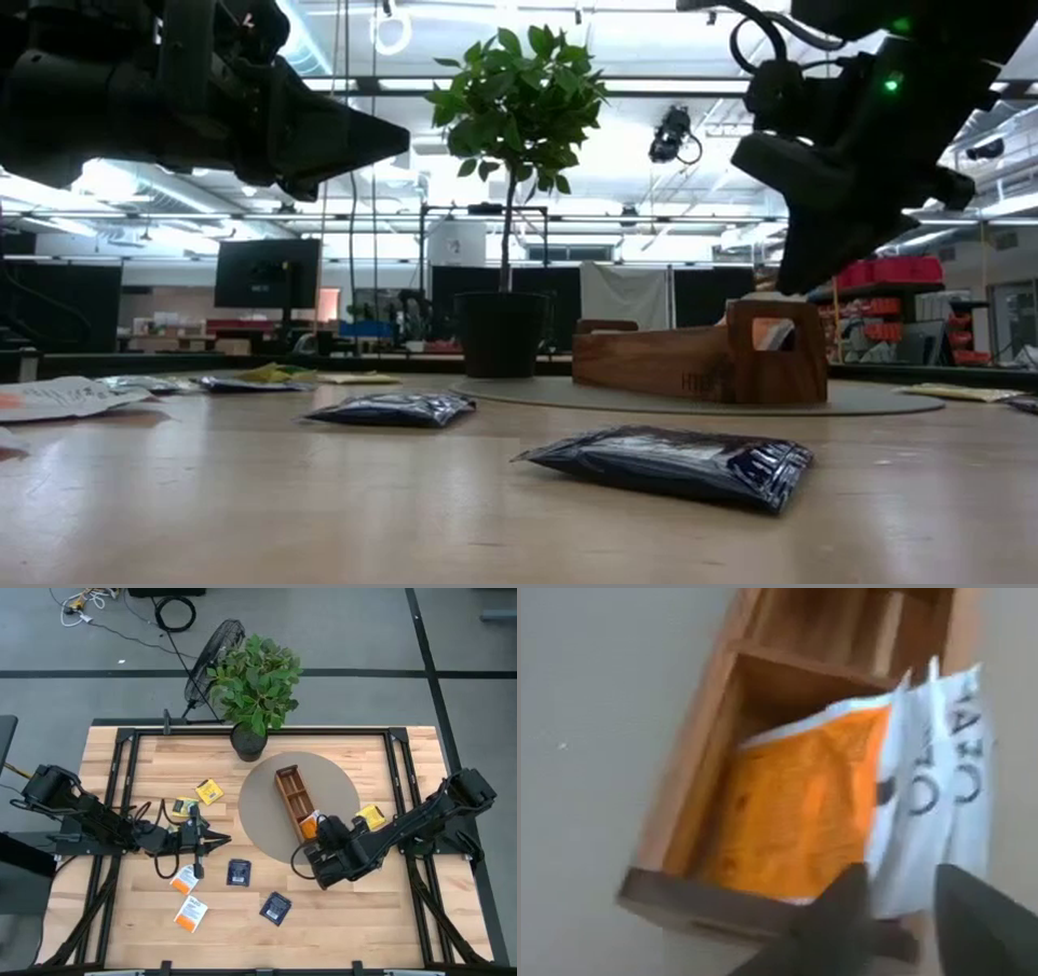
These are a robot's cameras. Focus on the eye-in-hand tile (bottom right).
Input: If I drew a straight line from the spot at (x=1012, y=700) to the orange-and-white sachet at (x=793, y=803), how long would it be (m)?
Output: 0.129 m.
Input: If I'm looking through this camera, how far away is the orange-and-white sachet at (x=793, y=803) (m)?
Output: 0.140 m.
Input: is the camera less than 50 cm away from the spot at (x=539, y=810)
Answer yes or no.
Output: Yes.
